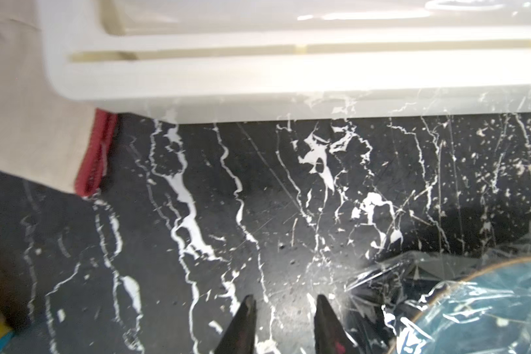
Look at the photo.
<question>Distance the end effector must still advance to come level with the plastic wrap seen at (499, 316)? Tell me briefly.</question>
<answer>I'd say 2.5 cm.</answer>
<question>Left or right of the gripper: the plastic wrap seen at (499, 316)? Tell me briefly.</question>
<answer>Right, as far as I can tell.</answer>
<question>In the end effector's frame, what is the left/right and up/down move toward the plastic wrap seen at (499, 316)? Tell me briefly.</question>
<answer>Shift 13.4 cm to the right and 4.4 cm down.</answer>
